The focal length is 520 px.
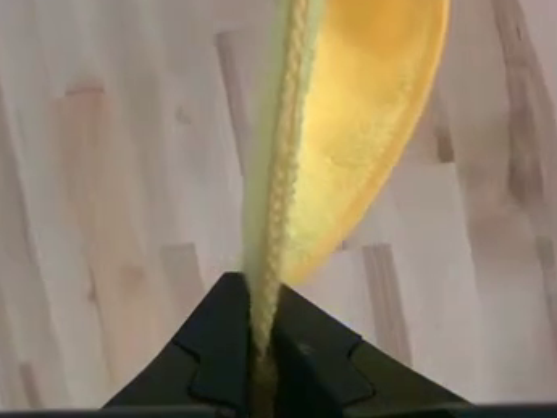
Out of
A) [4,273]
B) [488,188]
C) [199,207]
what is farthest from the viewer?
[4,273]

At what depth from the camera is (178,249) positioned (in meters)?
0.371

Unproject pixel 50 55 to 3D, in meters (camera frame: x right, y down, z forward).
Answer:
(-0.169, -0.114, 0.370)

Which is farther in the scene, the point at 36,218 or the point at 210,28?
the point at 36,218

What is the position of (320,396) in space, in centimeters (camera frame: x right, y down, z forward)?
(0.5, 2.3, 6.7)

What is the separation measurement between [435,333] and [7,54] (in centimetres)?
36.3

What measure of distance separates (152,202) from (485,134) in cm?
21.9

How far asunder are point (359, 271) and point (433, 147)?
0.089 metres

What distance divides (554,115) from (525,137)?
0.061 ft

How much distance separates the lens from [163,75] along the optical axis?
35.6cm

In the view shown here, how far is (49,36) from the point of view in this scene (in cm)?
36.8

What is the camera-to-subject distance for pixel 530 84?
31.6cm

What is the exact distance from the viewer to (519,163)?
1.061 ft

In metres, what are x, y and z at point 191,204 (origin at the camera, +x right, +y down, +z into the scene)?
(-0.062, -0.004, 0.365)

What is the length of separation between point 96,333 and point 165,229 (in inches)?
4.08

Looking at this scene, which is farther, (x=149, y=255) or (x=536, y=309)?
(x=149, y=255)

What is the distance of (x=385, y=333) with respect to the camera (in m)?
0.351

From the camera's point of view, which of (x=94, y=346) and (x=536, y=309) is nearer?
(x=536, y=309)

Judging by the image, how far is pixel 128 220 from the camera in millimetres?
376

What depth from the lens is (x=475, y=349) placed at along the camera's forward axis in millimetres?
341

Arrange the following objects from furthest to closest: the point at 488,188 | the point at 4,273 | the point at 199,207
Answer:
the point at 4,273, the point at 199,207, the point at 488,188

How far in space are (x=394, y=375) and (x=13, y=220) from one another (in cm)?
39.8

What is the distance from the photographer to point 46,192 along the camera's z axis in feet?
1.268
